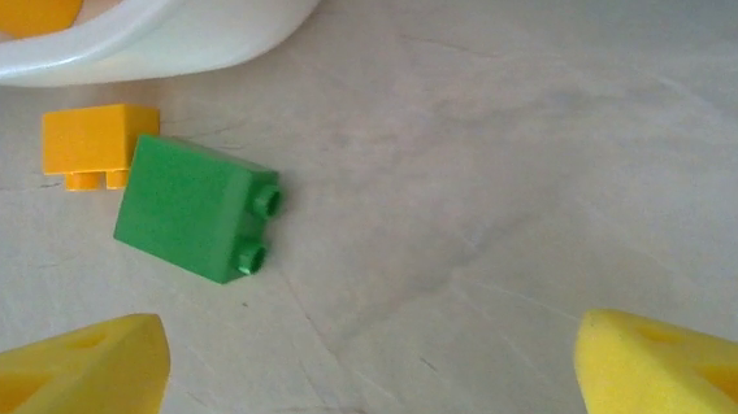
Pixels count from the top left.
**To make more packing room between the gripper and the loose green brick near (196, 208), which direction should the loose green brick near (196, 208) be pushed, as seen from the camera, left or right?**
left

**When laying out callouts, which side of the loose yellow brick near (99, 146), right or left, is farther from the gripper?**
left

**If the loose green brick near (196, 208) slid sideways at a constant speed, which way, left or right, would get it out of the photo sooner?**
left

